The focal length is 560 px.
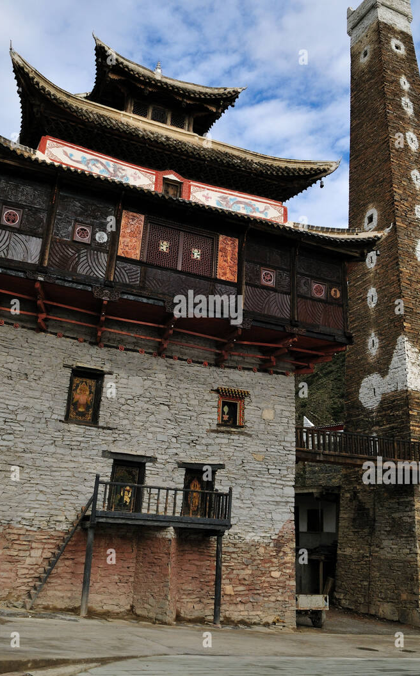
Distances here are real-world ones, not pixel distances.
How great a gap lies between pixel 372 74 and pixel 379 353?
14.7 m

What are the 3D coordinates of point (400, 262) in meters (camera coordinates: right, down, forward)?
(7.78, -3.07, 22.69)

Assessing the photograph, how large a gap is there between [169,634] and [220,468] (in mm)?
4911

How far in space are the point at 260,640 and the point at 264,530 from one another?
3757 millimetres

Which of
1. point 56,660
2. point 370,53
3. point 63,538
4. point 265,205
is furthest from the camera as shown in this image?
point 370,53

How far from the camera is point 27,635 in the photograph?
26.2ft

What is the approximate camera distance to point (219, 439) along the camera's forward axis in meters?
15.5

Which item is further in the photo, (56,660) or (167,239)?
(167,239)

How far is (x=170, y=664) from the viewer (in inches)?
258

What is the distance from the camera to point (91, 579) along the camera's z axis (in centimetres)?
1342

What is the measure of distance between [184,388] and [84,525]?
4460 millimetres

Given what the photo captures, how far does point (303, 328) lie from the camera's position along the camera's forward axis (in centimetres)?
1591

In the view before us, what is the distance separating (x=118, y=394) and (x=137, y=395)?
0.53 metres

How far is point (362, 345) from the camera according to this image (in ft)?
77.7

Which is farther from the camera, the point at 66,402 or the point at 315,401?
the point at 315,401

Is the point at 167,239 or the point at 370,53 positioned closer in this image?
the point at 167,239

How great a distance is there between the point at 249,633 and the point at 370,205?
18899 mm

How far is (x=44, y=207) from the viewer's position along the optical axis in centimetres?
1410

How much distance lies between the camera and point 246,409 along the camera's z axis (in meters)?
16.2

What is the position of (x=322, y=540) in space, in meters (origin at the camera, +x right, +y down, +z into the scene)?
(5.27, 9.51, 26.09)

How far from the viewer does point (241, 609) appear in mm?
14456

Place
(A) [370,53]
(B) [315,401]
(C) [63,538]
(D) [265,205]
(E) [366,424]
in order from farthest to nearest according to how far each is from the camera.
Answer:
1. (B) [315,401]
2. (A) [370,53]
3. (E) [366,424]
4. (D) [265,205]
5. (C) [63,538]

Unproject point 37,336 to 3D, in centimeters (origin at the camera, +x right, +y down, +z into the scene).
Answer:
(-449, -4, 1442)
